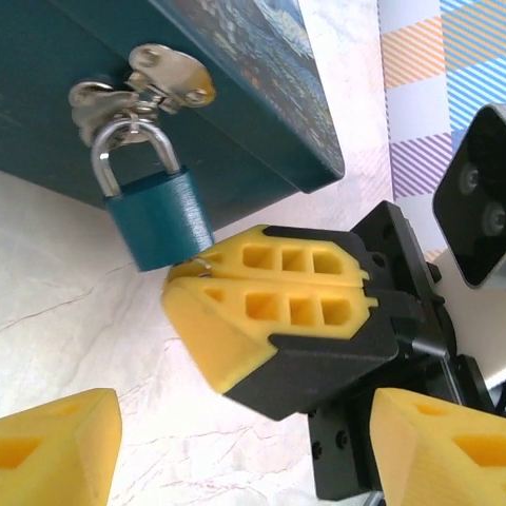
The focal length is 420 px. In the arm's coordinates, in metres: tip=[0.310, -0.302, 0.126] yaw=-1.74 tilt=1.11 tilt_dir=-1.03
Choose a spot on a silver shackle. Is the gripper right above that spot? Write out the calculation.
Silver shackle: pixel (102, 169)
Spot straight below the gripper: (3, 379)
Error right in the image ≈ -0.015 m (as if seen from straight overhead; perspective puts the point's pixel right of the landing spot)
Error up in the image ≈ 0.060 m
Image right, in the arm's axes = (cos(yaw), sin(yaw)) = (cos(-1.74), sin(-1.74)) = (-0.168, -0.986)
Image up, in the arm's axes = (-sin(yaw), cos(yaw)) = (0.986, -0.168)
Move = error right × image right + error up × image up = -0.015 × (-0.168, -0.986) + 0.060 × (0.986, -0.168) = (0.062, 0.005) m
New position = tip + move = (0.310, -0.302) + (0.062, 0.005) = (0.372, -0.297) m
Length of the move = √(0.062² + 0.005²) = 0.062 m
Lined up (within 0.02 m)? 0.062 ≥ 0.02, so no
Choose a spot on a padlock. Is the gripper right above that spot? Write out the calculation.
Padlock: pixel (158, 215)
Spot straight below the gripper: (3, 379)
Error right in the image ≈ -0.003 m
Error up in the image ≈ 0.049 m
Image right, in the arm's axes = (cos(yaw), sin(yaw)) = (cos(-1.74), sin(-1.74)) = (-0.168, -0.986)
Image up, in the arm's axes = (-sin(yaw), cos(yaw)) = (0.986, -0.168)
Move = error right × image right + error up × image up = -0.003 × (-0.168, -0.986) + 0.049 × (0.986, -0.168) = (0.049, -0.005) m
New position = tip + move = (0.310, -0.302) + (0.049, -0.005) = (0.359, -0.307) m
Length of the move = √(0.049² + (-0.005)²) = 0.049 m
Lined up (within 0.02 m)? 0.049 ≥ 0.02, so no
